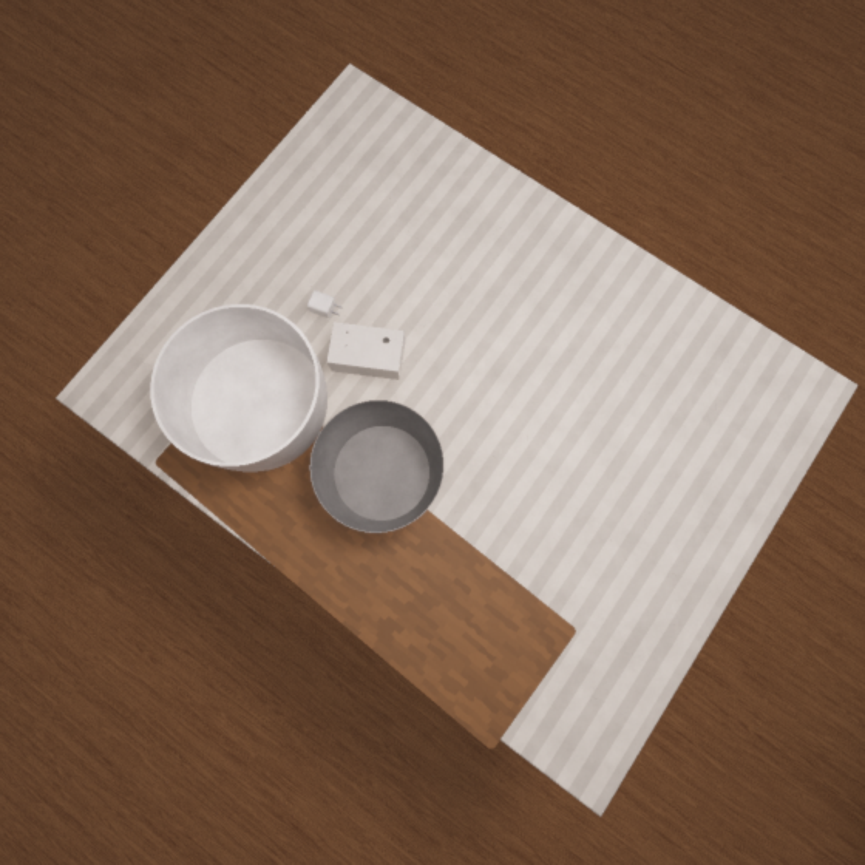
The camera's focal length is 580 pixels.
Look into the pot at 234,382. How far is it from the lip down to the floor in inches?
approx. 4.5 inches

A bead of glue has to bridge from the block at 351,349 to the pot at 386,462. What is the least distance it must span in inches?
approx. 2.5 inches

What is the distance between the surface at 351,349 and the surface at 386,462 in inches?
approx. 7.2 inches

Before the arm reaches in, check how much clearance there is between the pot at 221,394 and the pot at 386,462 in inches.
approx. 0.6 inches

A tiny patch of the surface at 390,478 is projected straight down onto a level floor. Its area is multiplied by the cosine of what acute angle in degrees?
approx. 0°

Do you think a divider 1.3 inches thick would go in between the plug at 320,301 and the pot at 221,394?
yes

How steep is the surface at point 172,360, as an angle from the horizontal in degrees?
approx. 89°

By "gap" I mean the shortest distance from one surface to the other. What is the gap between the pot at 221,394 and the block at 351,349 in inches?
approx. 0.4 inches

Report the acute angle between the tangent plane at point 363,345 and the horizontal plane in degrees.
approx. 0°

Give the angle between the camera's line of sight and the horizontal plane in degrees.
approx. 79°

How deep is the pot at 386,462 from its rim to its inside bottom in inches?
approx. 3.3 inches

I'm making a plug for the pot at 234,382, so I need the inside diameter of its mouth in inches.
approx. 9.0 inches

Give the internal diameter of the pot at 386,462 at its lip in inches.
approx. 7.4 inches

